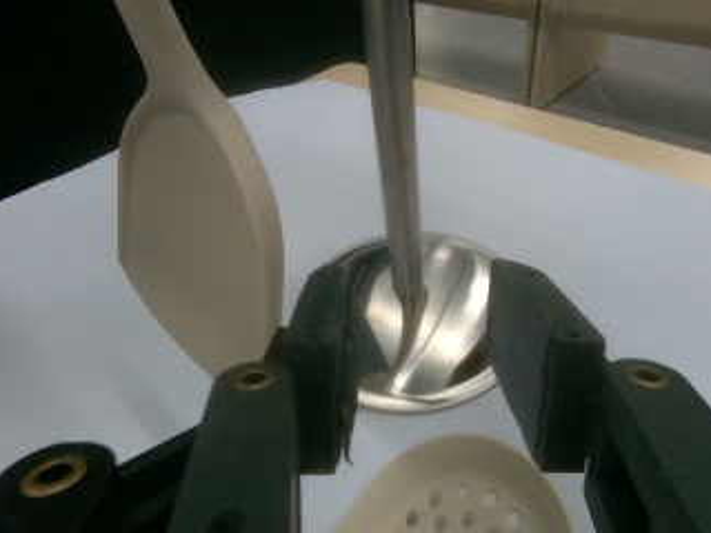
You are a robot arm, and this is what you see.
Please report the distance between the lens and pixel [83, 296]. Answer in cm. 35.2
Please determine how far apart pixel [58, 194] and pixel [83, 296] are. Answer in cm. 15.2
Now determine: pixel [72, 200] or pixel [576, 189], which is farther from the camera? pixel [72, 200]
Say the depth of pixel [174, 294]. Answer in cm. 18.4
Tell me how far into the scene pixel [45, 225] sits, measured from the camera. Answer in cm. 41.7
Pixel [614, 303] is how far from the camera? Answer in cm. 29.3
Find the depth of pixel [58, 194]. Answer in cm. 45.1
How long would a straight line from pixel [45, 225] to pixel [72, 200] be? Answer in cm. 3.5
